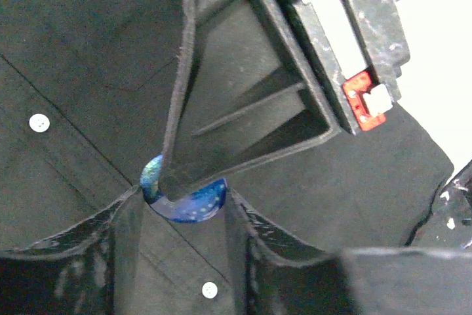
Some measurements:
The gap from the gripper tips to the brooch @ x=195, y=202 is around 1.1 centimeters.
